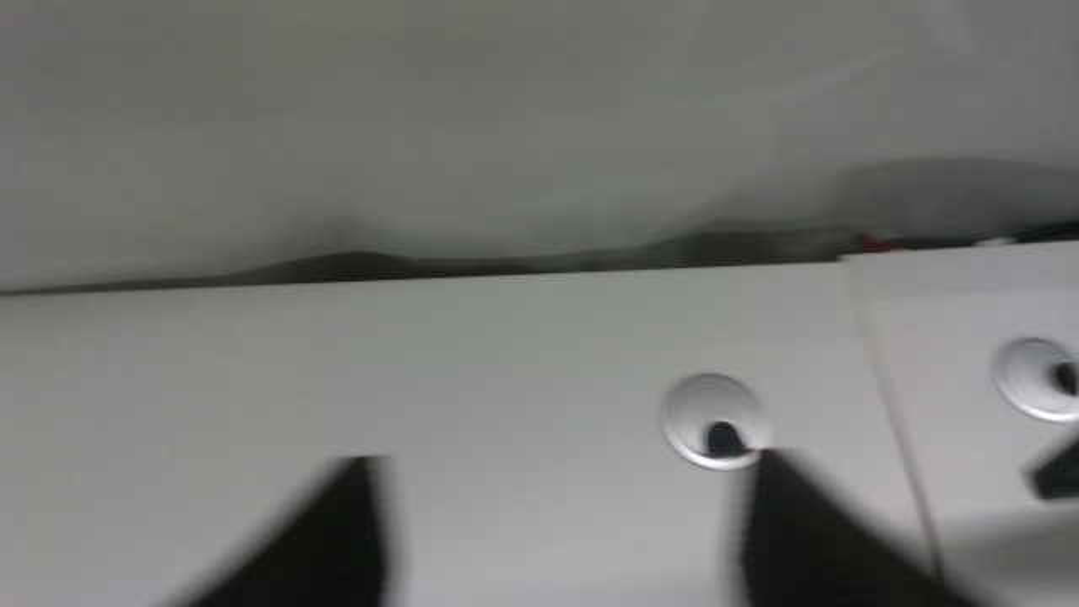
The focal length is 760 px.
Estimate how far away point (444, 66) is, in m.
0.348
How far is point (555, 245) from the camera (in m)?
0.490
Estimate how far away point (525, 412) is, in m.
0.413
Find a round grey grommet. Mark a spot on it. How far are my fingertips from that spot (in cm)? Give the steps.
Where the fingertips would meet: at (575, 513), depth ≈ 11.9 cm
Round grey grommet: at (713, 422), depth ≈ 41.4 cm
Forward = object depth − fingertip depth = 41.4 − 11.9 = 29.5 cm
Right of the fingertips ≈ 9.3 cm
Down from the fingertips ≈ 3.0 cm
Straight-line distance = √(forward² + right² + down²) = √(29.5² + 9.3² + 3.0²) = 31.1 cm
